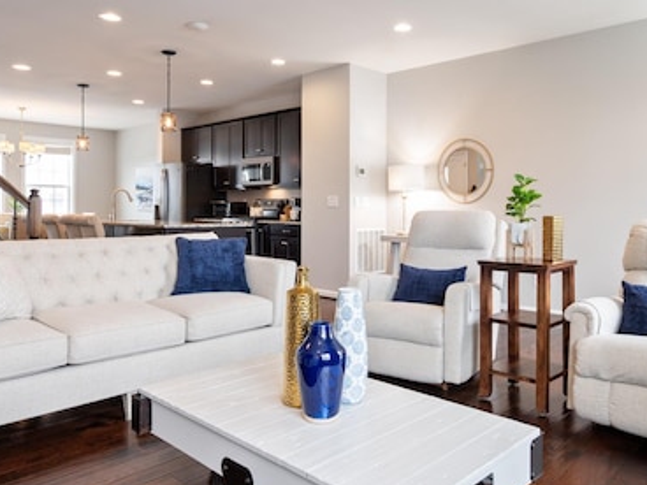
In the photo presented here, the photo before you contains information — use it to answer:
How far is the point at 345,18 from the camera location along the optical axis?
176 inches

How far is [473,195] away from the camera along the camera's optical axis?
5.62 m

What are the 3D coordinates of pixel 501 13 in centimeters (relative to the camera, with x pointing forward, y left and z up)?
(426, -145, 186)

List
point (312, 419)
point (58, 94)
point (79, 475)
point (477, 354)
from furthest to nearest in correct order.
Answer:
point (58, 94)
point (477, 354)
point (79, 475)
point (312, 419)

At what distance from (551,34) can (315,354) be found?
173 inches

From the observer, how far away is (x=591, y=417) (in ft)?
8.41

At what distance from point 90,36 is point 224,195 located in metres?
4.11

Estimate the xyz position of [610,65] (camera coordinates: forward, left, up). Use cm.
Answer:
(456, -252, 155)

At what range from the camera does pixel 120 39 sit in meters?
5.22

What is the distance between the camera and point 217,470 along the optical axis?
5.53ft

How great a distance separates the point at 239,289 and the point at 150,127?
7.87m

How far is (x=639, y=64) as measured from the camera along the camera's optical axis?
14.5ft

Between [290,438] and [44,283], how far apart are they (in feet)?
6.96

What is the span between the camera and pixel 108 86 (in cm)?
740

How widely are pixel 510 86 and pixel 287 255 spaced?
3.41m

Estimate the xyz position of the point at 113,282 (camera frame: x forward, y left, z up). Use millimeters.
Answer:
(3361, 1235, -226)

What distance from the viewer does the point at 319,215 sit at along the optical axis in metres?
6.41

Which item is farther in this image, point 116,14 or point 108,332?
point 116,14

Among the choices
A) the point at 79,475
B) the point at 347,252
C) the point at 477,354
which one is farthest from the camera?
the point at 347,252

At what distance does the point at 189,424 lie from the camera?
1792 millimetres

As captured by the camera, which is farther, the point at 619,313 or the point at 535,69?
the point at 535,69

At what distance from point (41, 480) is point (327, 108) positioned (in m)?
4.80

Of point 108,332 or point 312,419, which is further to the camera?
point 108,332
